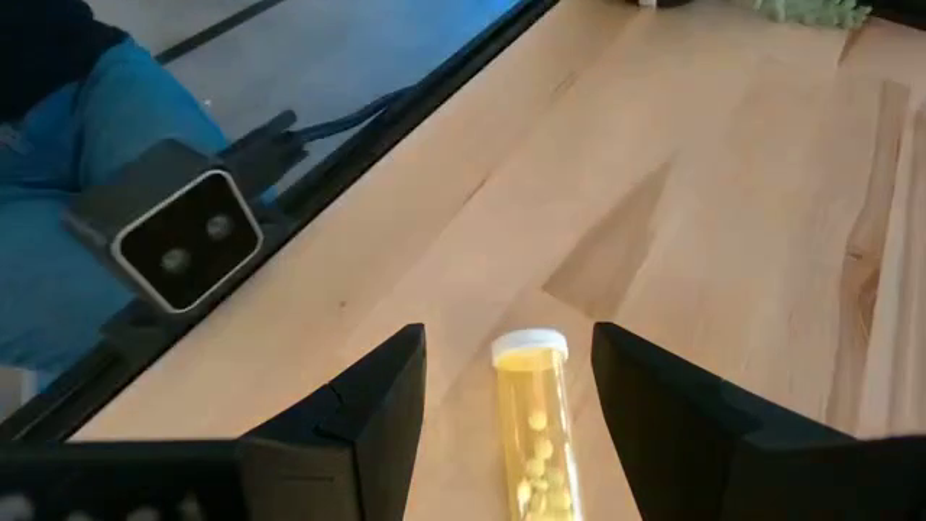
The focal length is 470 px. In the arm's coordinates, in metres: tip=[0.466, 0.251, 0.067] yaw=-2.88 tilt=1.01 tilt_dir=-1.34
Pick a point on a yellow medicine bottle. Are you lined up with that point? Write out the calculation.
Yellow medicine bottle: pixel (528, 349)
Where the gripper would land if lowered straight down: (492, 430)
Offset right in the picture ≈ 0.013 m
Offset up in the picture ≈ 0.025 m
Picture right, in the arm's axes = (cos(yaw), sin(yaw)) = (cos(-2.88), sin(-2.88)) = (-0.966, -0.259)
Picture up, in the arm's axes = (-sin(yaw), cos(yaw)) = (0.259, -0.966)
Move = offset right × picture right + offset up × picture up = 0.013 × (-0.966, -0.259) + 0.025 × (0.259, -0.966) = (-0.006, -0.028) m
New position = tip + move = (0.466, 0.251) + (-0.006, -0.028) = (0.460, 0.223) m
Length of the move = √((-0.006)² + (-0.028)²) = 0.029 m
Lined up (within 0.02 m)? 0.029 ≥ 0.02, so no
